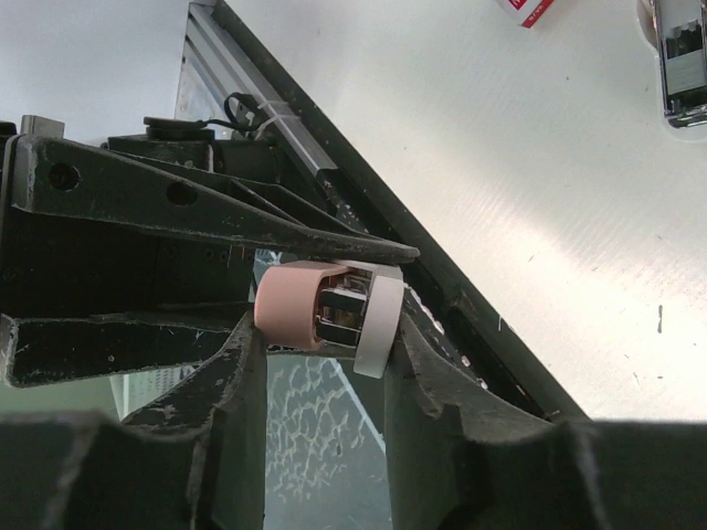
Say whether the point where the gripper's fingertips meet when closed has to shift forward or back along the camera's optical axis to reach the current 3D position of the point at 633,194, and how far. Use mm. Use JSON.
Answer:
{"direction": "forward", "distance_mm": 67}

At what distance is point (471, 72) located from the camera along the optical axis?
0.28 metres

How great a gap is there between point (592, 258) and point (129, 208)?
8.12 inches

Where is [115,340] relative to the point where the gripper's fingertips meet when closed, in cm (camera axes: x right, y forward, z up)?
(-6.7, -0.5, -0.6)

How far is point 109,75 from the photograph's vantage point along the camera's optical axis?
0.61 meters

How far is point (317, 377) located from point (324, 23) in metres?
0.31

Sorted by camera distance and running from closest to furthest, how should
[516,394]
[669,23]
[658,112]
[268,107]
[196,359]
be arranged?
[196,359], [669,23], [658,112], [516,394], [268,107]

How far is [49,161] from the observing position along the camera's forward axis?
0.12 m

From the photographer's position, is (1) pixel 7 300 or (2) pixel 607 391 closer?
(1) pixel 7 300

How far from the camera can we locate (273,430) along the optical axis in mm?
545

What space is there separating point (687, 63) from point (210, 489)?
0.21m

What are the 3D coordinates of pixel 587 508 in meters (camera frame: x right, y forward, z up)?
(0.018, 0.037, -0.019)

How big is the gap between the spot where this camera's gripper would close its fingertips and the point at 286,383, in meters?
0.38

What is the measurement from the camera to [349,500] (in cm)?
42.9

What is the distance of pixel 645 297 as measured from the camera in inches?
8.55

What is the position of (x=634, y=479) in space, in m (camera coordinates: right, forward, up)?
(0.019, 0.032, -0.015)

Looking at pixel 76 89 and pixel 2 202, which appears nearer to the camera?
pixel 2 202

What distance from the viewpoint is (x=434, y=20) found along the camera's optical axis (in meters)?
0.29

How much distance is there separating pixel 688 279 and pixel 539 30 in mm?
138

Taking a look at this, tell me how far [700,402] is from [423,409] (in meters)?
0.19

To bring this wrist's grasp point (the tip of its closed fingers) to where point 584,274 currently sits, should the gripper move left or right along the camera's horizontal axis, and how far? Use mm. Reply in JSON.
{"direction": "right", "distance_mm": 121}

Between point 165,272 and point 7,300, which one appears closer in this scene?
point 7,300

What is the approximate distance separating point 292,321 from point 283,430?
1.422ft

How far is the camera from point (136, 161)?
139 millimetres

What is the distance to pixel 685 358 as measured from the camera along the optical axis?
207 mm

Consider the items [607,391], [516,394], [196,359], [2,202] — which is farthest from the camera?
[516,394]

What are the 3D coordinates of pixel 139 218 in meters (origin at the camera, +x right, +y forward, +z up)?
(-0.065, 0.140, 0.014)
